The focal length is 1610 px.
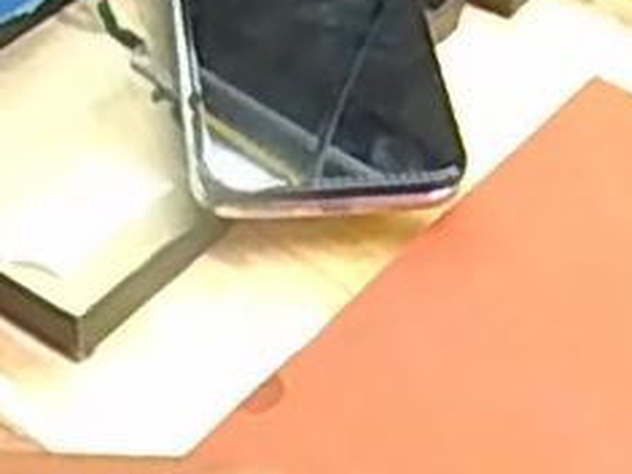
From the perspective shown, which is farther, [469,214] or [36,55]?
[36,55]

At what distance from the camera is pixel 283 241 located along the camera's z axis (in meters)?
0.416

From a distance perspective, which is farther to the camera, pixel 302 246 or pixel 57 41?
pixel 57 41

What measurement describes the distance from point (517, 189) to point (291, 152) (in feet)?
0.200

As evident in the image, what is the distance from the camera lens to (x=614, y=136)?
17.45 inches

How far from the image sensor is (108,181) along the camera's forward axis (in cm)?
43.2

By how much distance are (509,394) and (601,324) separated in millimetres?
33

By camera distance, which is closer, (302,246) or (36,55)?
(302,246)

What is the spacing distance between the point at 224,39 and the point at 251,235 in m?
0.059

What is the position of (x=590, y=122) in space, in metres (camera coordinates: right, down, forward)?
(0.077, -0.032, 0.448)

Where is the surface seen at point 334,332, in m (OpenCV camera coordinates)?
(0.005, 0.023, 0.390)

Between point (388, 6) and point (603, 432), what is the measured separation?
0.465ft

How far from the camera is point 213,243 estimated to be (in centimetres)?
41.5

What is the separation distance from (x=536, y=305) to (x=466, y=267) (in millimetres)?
20

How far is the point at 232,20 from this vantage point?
445 millimetres

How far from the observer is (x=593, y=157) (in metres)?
0.435

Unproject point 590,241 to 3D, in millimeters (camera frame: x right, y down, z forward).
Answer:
(70, 1, 412)

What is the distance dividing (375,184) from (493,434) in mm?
74

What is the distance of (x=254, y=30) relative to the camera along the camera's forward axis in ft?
1.447

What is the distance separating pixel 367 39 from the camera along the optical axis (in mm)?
440

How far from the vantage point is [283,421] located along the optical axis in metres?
0.371
